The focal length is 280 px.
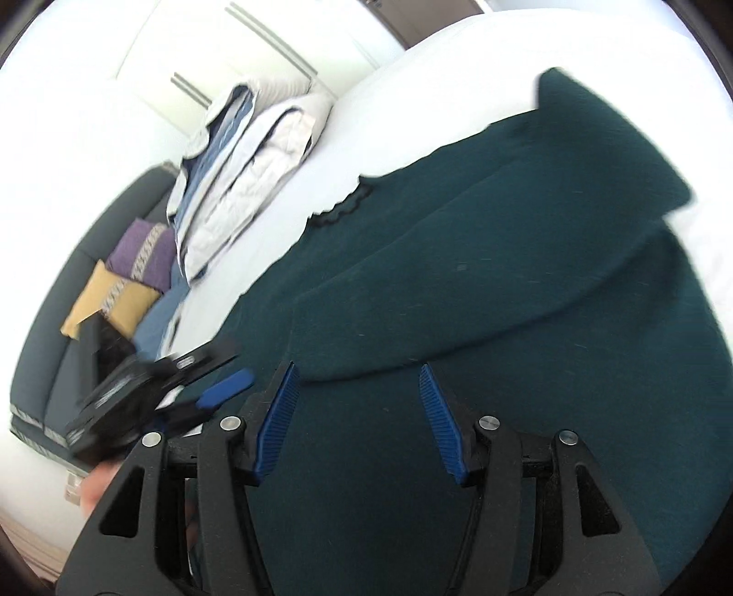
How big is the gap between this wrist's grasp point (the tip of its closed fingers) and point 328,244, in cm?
20.8

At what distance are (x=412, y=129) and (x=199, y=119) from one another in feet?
8.397

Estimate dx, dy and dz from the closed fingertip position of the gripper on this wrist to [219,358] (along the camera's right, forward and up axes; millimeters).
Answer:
(-95, 39, -4)

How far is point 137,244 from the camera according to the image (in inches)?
43.98

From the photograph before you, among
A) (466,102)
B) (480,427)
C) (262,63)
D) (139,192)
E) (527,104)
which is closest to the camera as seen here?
(480,427)

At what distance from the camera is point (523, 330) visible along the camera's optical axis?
13.7cm

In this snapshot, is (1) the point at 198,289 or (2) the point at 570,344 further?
(1) the point at 198,289

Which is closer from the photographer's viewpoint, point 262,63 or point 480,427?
point 480,427

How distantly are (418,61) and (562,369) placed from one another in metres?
0.899

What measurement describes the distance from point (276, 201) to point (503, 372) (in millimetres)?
692

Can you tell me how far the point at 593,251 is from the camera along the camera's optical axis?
12.1 cm

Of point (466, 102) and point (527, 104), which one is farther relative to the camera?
point (466, 102)

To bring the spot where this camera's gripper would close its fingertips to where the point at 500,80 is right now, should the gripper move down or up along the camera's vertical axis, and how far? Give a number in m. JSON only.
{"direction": "up", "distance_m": 0.354}

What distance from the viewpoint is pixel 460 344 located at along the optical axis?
15.4 cm

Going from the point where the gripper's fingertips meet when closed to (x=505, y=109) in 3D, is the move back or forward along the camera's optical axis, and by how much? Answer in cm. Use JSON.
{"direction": "forward", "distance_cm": 12.4}

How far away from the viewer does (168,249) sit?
1183 mm

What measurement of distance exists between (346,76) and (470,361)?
2.523 m

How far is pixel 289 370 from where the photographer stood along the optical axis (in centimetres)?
10.7

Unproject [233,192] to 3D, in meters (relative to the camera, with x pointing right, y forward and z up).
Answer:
(-0.402, 0.781, 0.321)

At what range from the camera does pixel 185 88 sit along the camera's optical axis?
164.1 centimetres

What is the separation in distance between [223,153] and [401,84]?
56.0 centimetres

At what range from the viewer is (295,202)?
556 mm

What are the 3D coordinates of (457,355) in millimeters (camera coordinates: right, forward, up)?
(54, 155, -34)

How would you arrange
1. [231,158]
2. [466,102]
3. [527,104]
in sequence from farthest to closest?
1. [231,158]
2. [466,102]
3. [527,104]

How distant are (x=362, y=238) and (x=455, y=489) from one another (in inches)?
8.82

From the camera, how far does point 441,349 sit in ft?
0.523

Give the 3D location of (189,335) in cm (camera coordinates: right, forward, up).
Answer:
(-47.1, 66.9, -10.5)
